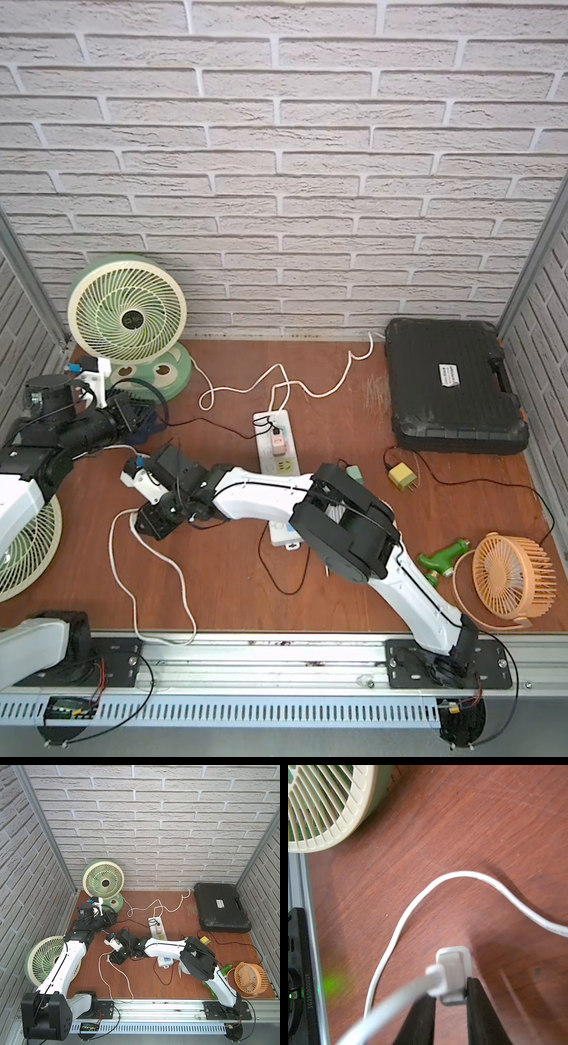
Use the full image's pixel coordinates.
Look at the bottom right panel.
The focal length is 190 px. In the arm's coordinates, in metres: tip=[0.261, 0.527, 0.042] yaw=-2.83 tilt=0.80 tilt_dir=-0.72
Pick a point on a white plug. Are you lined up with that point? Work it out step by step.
White plug: at (453, 974)
Where the gripper would land if it went straight down: (456, 992)
Error right in the picture: about 0.005 m
Error up in the picture: about 0.011 m
Picture right, in the arm's axes = (cos(yaw), sin(yaw)) = (cos(-2.83), sin(-2.83)) = (-0.952, -0.307)
Picture up, in the arm's axes = (-sin(yaw), cos(yaw)) = (0.307, -0.952)
Move = error right * picture right + error up * picture up = 0.005 * (-0.952, -0.307) + 0.011 * (0.307, -0.952) = (-0.001, -0.012) m
Goal = tip + move = (0.261, 0.527) + (-0.001, -0.012) = (0.260, 0.515) m
Length of the move = sqrt((-0.001)^2 + (-0.012)^2) = 0.012 m
Lined up (within 0.02 m)? 0.012 < 0.02, so yes
